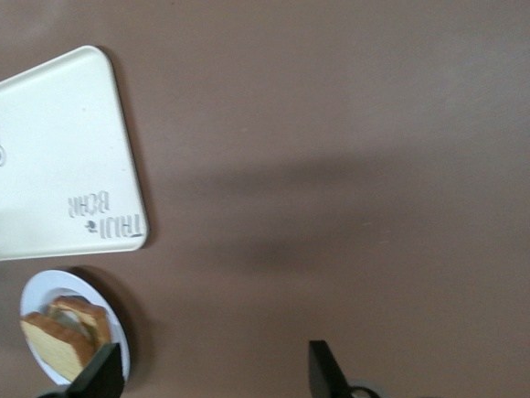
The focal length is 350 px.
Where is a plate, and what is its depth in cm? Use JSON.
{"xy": [37, 142], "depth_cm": 52.0}
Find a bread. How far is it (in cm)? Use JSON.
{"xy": [92, 316], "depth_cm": 48.5}
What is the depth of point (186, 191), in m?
0.436
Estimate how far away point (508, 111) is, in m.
0.290
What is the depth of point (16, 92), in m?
0.514
